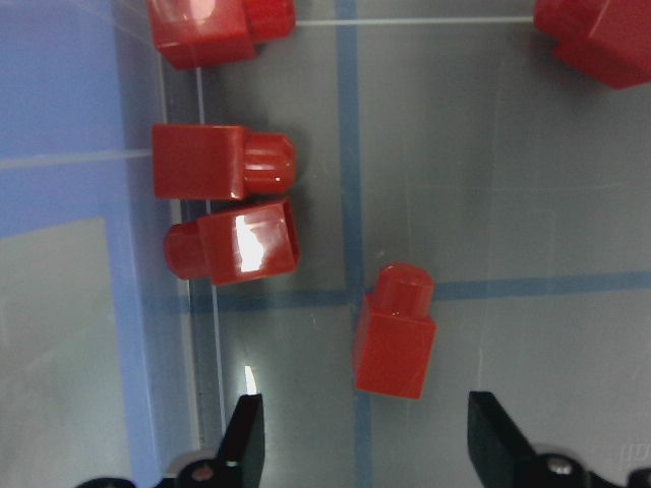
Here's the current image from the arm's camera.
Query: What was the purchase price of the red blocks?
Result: The photo cannot tell.
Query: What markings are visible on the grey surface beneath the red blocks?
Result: Blue lines that cross each other.
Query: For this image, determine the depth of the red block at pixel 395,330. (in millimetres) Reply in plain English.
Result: The red block at pixel 395,330 lies at roughly 208mm from the camera.
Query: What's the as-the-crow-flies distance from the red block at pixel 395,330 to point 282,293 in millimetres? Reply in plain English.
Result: Between the red block at pixel 395,330 and point 282,293, the distance is 65mm.
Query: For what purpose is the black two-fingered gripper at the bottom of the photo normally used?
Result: It is normally used to grasp and move objects.
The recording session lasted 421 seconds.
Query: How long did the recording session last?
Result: The recording session lasted 421 seconds.
